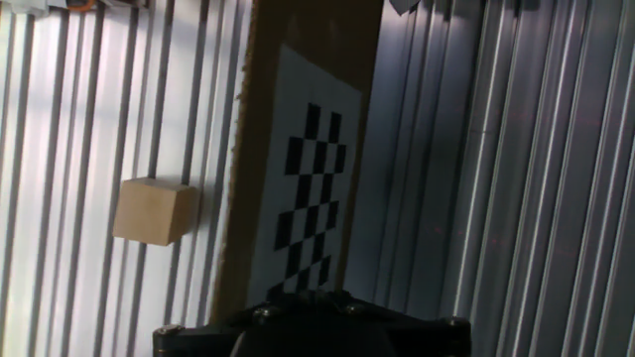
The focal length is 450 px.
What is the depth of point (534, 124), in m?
0.53
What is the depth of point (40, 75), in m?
0.52
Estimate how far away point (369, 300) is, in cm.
54.1
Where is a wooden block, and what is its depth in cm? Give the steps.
Position in the image: (157, 202)
Endpoints: (118, 204), (192, 219)
Size in the image = sqrt((192 - 118)^2 + (219 - 204)^2) = 76 px
Actual size: about 8.6 cm
Depth = focal length * actual size / size in the image = 450 * 8.6 / 76 = 50.9 cm
